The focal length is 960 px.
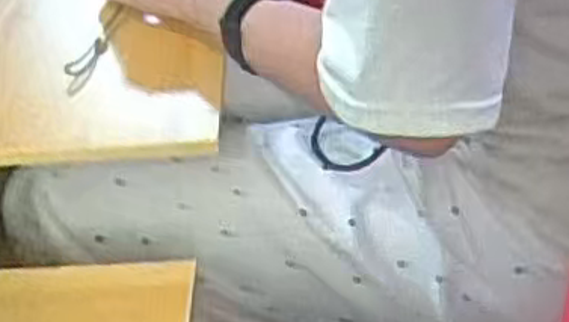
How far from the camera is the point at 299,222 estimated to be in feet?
2.31

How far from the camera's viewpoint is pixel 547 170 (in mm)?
661

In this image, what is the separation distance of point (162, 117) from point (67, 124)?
0.240 ft

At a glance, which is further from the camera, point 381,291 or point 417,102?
point 381,291

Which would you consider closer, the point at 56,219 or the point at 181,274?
the point at 181,274

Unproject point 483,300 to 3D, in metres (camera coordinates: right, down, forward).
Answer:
(0.141, 0.098, 0.678)

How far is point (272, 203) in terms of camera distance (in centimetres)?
70.9

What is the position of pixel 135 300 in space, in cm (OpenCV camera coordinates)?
(-8.8, 8.2, 58.9)

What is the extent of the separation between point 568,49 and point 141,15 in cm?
36.2

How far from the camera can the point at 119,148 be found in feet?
2.22

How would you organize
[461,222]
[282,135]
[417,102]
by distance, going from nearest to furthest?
[417,102], [461,222], [282,135]

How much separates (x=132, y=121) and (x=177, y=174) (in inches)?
1.99

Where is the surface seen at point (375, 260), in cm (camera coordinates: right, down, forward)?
(6.5, 7.2, 69.5)

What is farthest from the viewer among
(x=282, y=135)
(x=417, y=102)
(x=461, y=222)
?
(x=282, y=135)

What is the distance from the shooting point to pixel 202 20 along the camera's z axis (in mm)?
776

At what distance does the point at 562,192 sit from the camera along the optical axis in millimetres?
657

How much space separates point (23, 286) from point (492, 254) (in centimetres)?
31.2

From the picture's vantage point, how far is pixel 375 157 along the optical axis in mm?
687

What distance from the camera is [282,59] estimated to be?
0.72 metres

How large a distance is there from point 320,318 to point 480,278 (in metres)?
0.13

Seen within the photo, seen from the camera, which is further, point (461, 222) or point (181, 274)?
point (461, 222)

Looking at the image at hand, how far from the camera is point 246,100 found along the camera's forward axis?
2.627 feet

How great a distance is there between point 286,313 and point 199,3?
252 mm
